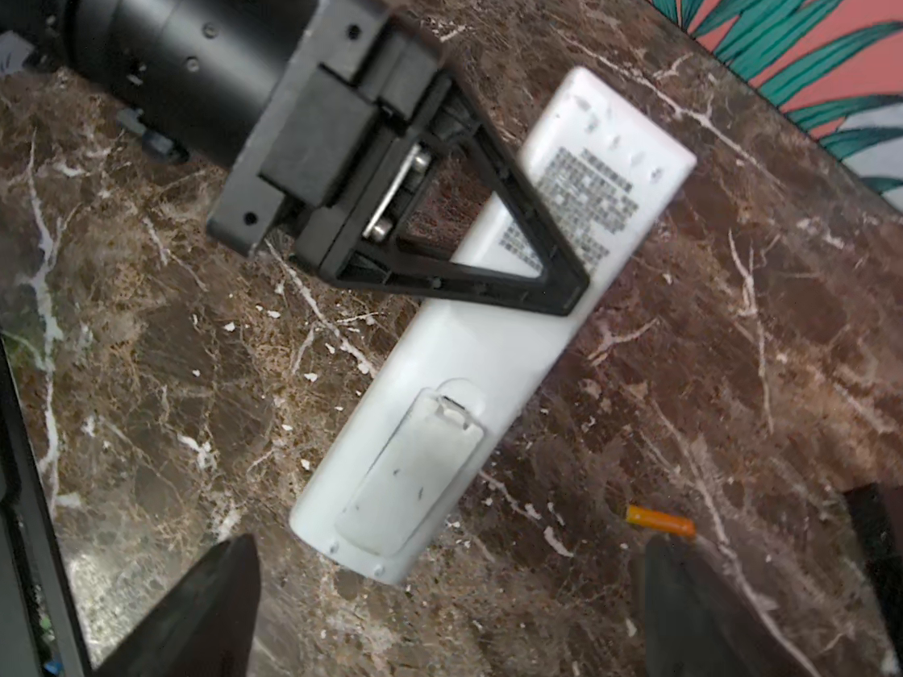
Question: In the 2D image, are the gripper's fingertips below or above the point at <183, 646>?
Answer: The gripper's fingertips appear above the point at <183, 646> in the 2D image.

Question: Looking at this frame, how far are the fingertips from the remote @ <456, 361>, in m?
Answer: I estimate 0.090 m.

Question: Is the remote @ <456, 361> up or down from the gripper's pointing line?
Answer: Move the gripper down.

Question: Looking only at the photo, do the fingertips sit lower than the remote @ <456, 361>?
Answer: Yes.

